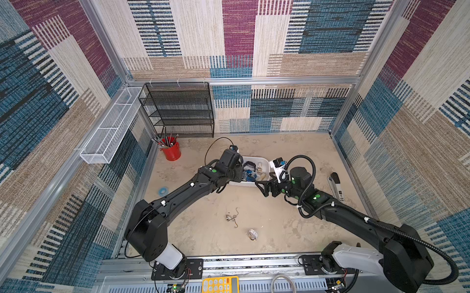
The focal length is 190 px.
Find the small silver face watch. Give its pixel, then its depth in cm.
(253, 236), 78.8 cm
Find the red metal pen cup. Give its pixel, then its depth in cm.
(172, 152), 106.6 cm
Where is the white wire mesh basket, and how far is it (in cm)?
(101, 145), 72.2 cm
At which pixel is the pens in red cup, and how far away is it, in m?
(167, 144), 1.066 m
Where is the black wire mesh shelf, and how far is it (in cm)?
(179, 108), 110.9 cm
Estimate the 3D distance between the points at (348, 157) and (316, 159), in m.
0.19
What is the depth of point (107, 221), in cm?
80.9
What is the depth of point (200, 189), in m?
0.55
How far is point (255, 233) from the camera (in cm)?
78.4
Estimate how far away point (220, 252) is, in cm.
79.1
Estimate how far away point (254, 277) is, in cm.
74.3
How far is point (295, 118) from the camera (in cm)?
118.8
